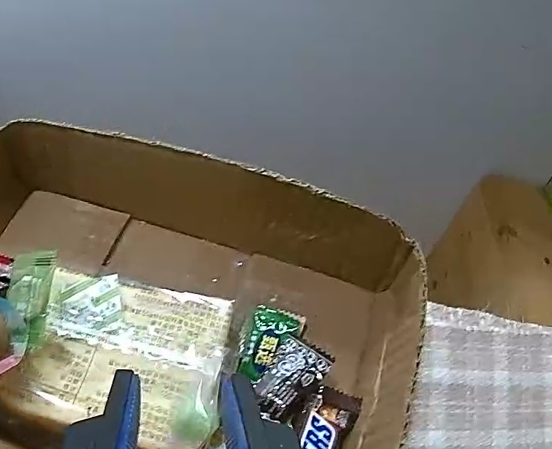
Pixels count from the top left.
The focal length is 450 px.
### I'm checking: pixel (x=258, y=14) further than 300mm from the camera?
Yes

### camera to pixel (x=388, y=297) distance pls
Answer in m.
0.255m

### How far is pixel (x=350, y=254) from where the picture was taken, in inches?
10.0in

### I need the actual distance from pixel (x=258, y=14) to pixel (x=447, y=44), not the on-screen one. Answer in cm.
26.4cm

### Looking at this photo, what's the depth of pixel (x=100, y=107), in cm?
68.4cm

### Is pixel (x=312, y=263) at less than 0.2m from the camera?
No

